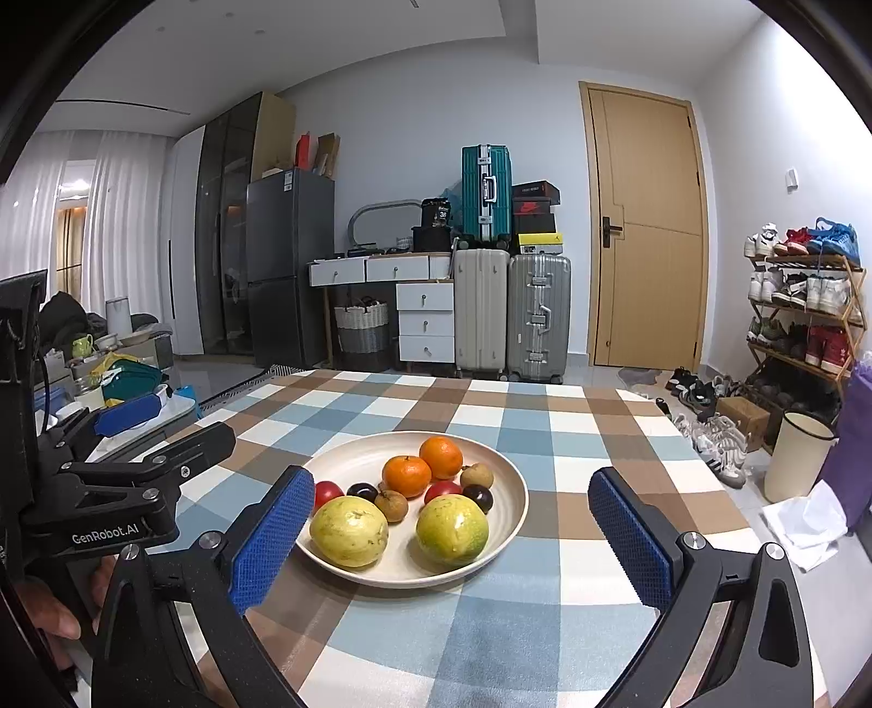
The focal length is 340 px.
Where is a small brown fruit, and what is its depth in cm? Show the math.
Pixel: (392, 502)
Edge pixels: (382, 490), (403, 518)
Size in pixels = sqrt((403 - 382)^2 + (518 - 490)^2) = 35 px
Physical size ≈ 2.7 cm
Depth = focal length * physical size / size in pixels = 340 * 2.7 / 35 = 26.2 cm
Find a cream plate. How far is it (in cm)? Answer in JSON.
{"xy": [355, 461], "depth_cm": 31.9}
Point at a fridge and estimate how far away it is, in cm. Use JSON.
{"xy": [289, 207], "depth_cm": 185.5}
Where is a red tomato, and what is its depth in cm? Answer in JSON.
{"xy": [325, 490], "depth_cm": 24.1}
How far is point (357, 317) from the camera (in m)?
1.984
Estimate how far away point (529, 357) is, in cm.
183.3
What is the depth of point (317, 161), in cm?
214.8
